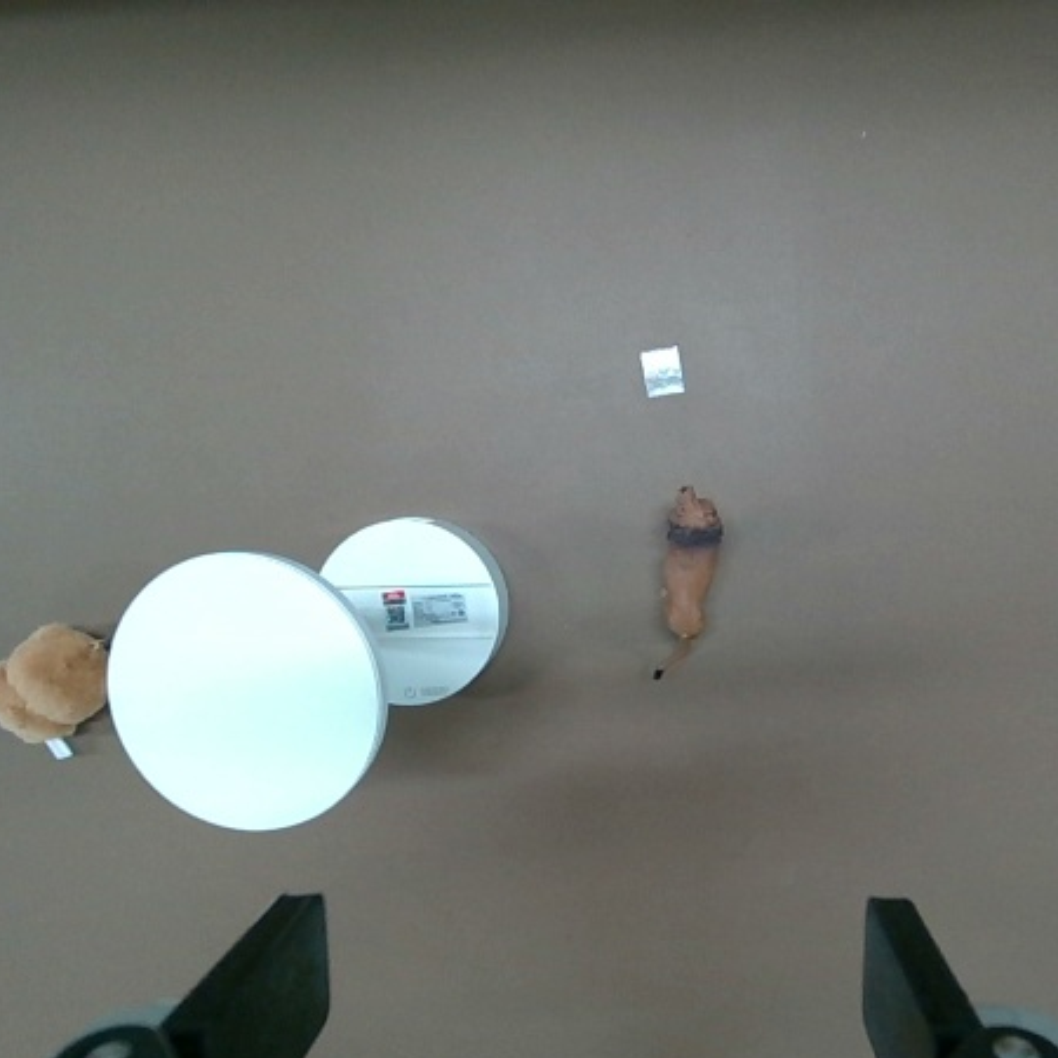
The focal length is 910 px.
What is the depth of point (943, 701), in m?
0.611
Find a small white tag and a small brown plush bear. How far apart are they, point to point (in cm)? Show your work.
Small white tag: at (661, 363), depth ~ 58.9 cm
Small brown plush bear: at (45, 687), depth ~ 57.3 cm
Gap across the image ~ 44.3 cm
Depth gap = 58.9 - 57.3 = 1.6 cm
Straight-line distance = sqrt(gap across the image**2 + depth gap**2) = sqrt(44.3**2 + 1.6**2) = 44.3 cm
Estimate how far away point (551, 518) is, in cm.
60.0
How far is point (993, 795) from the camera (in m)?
0.618
